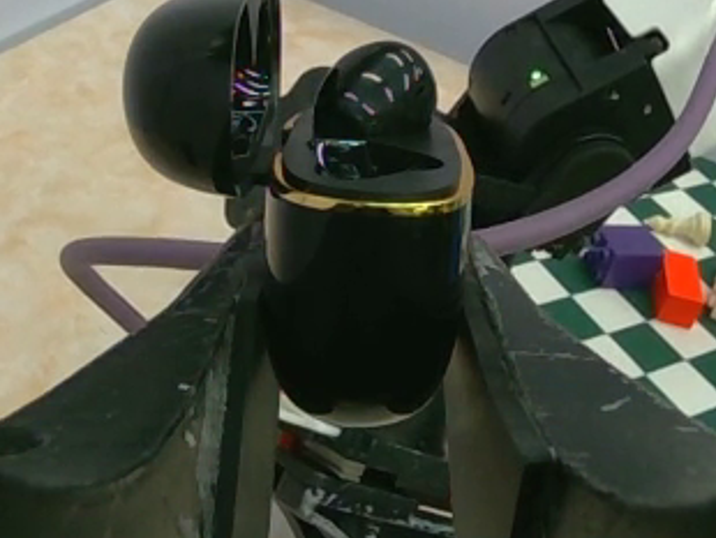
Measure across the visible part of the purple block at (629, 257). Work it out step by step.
Physical span ≈ 5.3 cm
Opposite edges: (583, 257), (661, 257)
Span in the image = 661 − 583 = 78 px
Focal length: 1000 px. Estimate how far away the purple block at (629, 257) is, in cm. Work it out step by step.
Depth = focal length × physical span ÷ span in the image = 1000 × 5.3 ÷ 78 = 67.9 cm
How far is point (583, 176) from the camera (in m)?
0.366
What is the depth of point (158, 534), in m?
0.060
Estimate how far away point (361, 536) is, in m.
0.369
